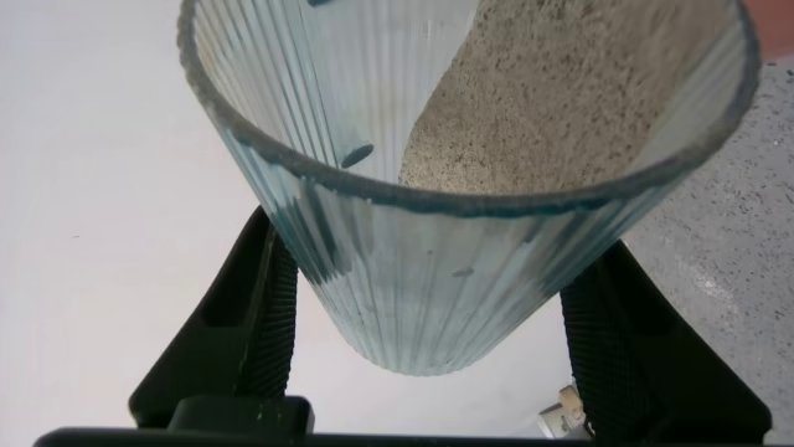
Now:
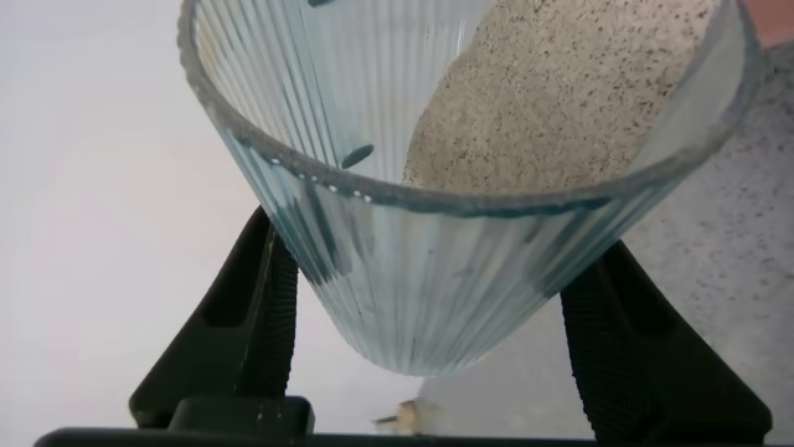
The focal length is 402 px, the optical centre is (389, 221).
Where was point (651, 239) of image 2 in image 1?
[769, 204]
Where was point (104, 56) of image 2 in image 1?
[185, 206]
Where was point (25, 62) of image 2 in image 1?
[136, 235]
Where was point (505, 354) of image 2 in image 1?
hidden
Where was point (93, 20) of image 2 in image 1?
[167, 184]
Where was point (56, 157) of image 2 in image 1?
[183, 292]
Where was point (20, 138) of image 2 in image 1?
[154, 289]
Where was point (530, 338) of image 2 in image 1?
hidden
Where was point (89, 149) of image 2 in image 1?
[203, 278]
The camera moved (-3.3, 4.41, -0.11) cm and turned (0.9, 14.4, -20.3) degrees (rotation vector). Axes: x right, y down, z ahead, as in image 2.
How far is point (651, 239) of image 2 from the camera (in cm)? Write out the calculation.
Same point in image 1: (769, 204)
Lens distortion: small
Without the rotation = (769, 204) rotated by (-0.9, -14.4, 20.3) degrees = (599, 308)
Shift in y = 308 - 239 = 69 px
Pixels from centre = 308 - 221 = 87 px
Depth = (focal length × move down - pixels from centre × move ahead) / shift = (402 × 4.41 - 87 × (-0.11)) / 69 = (1772.82 - (-9.57)) / 69 = 1782.39 / 69 = 25.8 cm
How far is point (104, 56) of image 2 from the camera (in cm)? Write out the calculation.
Same point in image 1: (185, 206)
Lens distortion: small
Without the rotation = (185, 206) rotated by (-0.9, -14.4, 20.3) degrees = (60, 108)
Shift in y = 108 - 56 = 52 px
Pixels from centre = 108 - 221 = -113 px
Depth = (focal length × move down - pixels from centre × move ahead) / shift = (402 × 4.41 - (-113) × (-0.11)) / 52 = (1772.82 - 12.43) / 52 = 1760.39 / 52 = 33.9 cm
